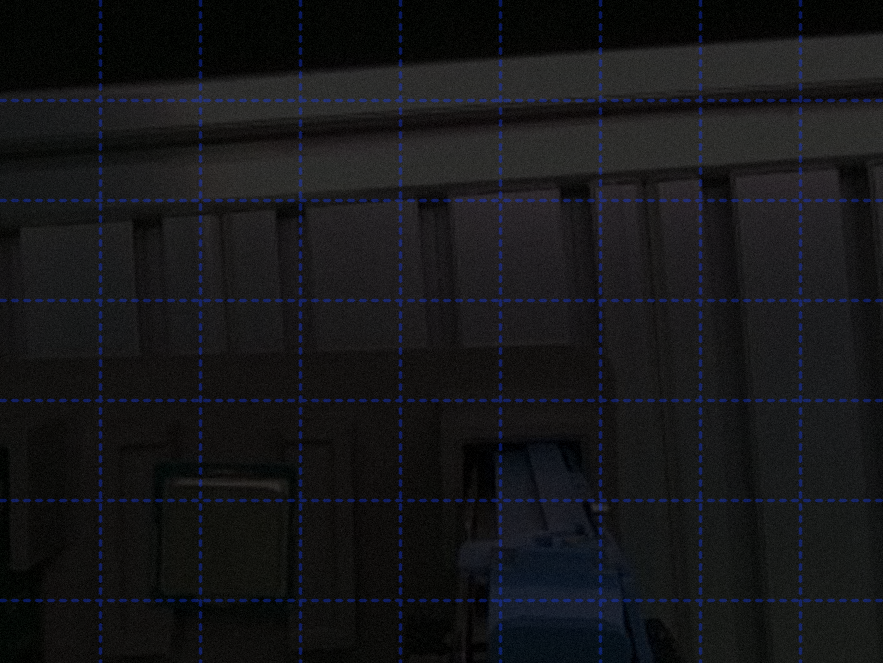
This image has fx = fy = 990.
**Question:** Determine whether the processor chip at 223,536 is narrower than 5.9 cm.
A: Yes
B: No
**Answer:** A: Yes

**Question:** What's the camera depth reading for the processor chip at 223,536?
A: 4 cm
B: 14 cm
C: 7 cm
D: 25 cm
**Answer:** D: 25 cm

